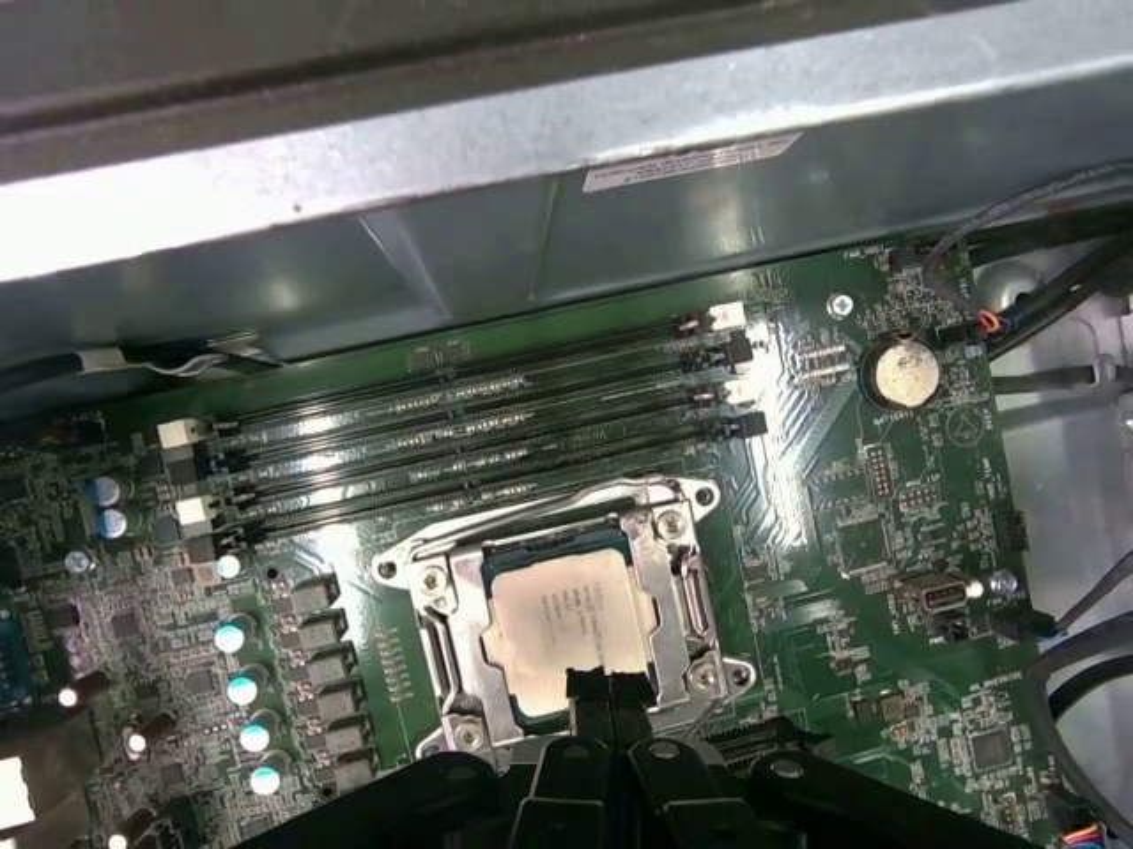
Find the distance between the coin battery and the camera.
approximately 0.207 metres
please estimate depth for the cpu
approximately 0.201 metres
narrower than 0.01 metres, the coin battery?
no
